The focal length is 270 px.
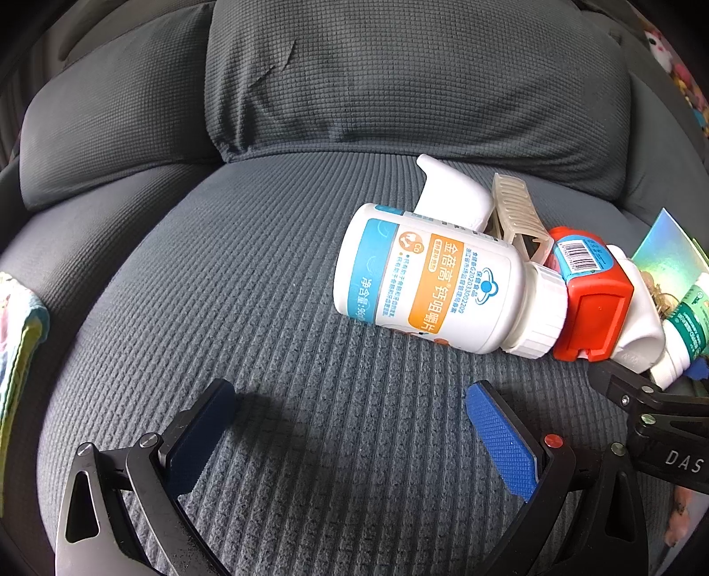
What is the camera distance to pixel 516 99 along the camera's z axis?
0.692 ft

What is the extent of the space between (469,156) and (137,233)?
0.396m

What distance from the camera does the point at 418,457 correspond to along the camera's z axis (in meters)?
0.090

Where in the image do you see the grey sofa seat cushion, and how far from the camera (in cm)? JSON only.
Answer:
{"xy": [222, 310], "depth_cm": 13.8}

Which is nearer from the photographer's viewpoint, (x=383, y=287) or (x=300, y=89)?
(x=383, y=287)

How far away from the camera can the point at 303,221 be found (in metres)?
0.192

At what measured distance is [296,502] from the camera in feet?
0.257

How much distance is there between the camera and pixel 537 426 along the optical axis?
9.2 centimetres

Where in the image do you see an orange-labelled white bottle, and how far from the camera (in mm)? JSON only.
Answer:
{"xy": [434, 279], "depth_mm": 94}

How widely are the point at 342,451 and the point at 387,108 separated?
32.3 centimetres

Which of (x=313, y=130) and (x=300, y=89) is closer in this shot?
(x=300, y=89)

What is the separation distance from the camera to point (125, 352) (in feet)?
0.388

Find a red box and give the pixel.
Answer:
(594, 306)

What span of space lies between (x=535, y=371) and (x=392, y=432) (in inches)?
3.07

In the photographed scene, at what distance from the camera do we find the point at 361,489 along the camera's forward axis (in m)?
0.082

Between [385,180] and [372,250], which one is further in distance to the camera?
[385,180]

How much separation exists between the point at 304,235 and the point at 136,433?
157mm

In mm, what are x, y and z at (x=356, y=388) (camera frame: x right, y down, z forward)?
(2, 36, 110)

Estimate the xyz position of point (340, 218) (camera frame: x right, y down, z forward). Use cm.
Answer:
(-0.7, -6.2, 19.4)

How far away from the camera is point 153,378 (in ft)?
0.357
